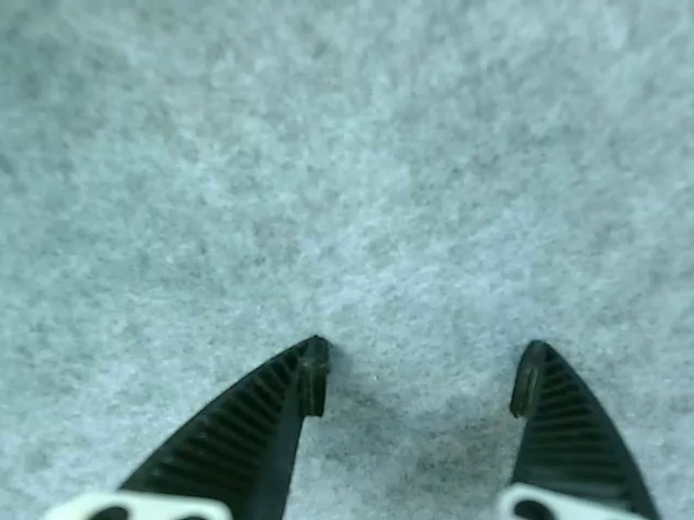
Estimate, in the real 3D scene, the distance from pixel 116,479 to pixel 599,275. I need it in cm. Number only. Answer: 13.2
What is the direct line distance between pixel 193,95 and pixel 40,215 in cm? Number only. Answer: 4.1
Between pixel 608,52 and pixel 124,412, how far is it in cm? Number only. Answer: 13.0
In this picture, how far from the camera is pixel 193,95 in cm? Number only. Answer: 8.7
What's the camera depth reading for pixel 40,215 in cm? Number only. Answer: 9.7
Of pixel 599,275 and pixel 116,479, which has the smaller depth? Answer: pixel 599,275
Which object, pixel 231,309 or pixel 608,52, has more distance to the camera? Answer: pixel 231,309
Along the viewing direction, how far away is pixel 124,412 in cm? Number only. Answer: 12.1
